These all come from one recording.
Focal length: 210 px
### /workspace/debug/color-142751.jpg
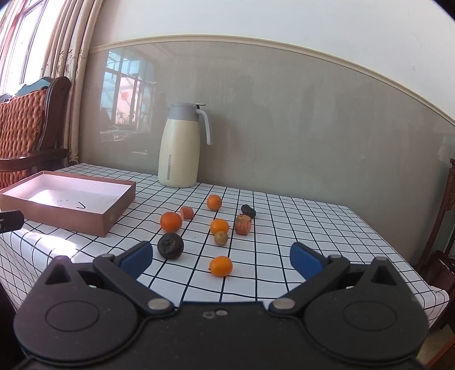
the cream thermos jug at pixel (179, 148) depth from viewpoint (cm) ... 64
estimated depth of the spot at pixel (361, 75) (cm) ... 60
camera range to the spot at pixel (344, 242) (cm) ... 44
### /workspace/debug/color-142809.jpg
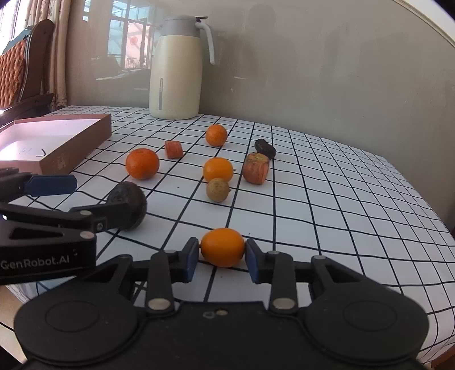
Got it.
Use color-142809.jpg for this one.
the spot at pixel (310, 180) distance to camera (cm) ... 31
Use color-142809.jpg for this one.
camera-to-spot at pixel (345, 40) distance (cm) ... 40
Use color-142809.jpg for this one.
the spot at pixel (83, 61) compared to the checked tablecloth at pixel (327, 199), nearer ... checked tablecloth at pixel (327, 199)
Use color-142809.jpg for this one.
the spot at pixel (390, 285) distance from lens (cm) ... 15
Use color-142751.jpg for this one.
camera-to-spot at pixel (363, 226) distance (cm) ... 55
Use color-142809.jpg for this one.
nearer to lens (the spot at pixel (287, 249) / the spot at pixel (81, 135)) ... spot at pixel (287, 249)
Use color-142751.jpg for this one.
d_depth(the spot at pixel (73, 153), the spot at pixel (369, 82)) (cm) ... 20
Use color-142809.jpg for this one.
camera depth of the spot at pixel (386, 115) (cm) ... 47
